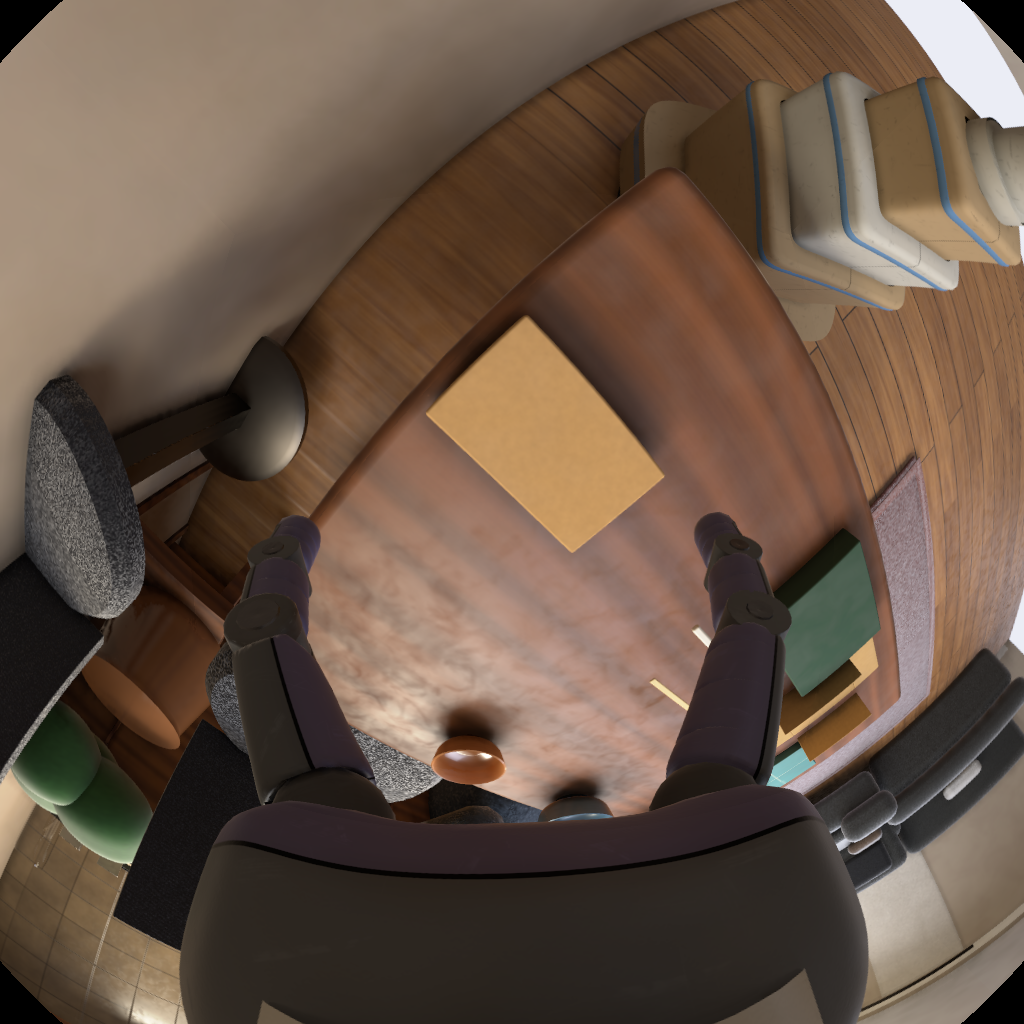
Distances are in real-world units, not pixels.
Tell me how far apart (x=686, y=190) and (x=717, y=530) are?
229 millimetres

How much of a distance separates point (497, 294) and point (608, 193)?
14.72 inches

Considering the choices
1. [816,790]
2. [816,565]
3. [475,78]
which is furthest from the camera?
[816,790]

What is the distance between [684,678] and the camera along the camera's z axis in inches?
14.68

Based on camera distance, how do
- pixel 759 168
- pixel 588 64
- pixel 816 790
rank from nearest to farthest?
pixel 759 168
pixel 588 64
pixel 816 790

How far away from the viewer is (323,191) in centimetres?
47.1

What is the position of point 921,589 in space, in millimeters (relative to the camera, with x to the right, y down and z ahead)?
(2068, 391, 1307)

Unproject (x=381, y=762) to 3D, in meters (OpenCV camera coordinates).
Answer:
(-0.169, 0.324, 0.444)

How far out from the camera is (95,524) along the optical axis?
0.945 ft

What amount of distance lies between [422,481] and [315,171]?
0.549m

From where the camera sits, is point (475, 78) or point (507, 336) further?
point (475, 78)

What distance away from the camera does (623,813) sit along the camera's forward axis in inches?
20.57

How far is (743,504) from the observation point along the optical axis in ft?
0.950

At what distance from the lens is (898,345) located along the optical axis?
0.862 meters

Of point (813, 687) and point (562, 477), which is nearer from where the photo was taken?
point (562, 477)

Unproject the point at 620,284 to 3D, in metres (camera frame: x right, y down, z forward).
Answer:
(0.067, -0.141, 0.222)

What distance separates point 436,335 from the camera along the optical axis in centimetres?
88.3

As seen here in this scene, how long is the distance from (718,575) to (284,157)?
632mm

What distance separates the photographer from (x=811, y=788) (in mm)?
2221

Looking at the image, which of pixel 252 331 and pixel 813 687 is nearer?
pixel 813 687

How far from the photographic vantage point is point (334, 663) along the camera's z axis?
0.349m

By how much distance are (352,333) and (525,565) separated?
2.721 ft

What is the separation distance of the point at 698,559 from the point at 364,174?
0.779 metres
